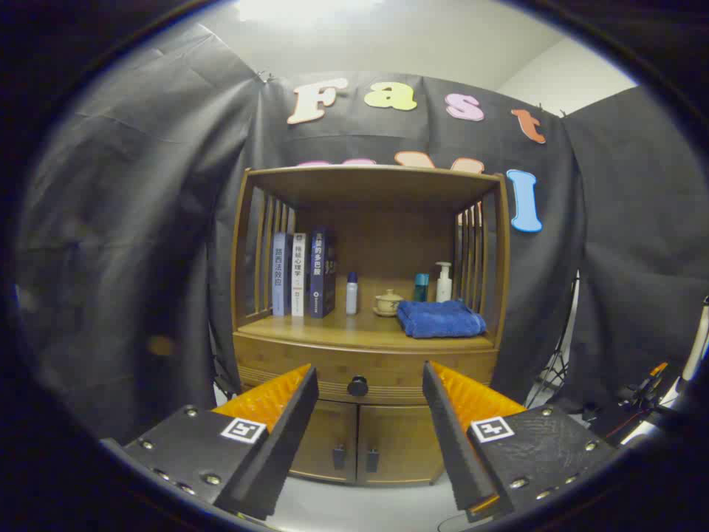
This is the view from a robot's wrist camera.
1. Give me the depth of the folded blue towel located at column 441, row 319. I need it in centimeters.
46.0
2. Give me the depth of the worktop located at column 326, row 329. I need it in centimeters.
52.0
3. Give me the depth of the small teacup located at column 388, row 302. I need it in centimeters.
65.2
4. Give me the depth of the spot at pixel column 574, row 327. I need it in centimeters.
78.4
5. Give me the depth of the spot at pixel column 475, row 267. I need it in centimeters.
54.3
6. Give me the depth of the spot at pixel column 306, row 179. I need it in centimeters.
50.8
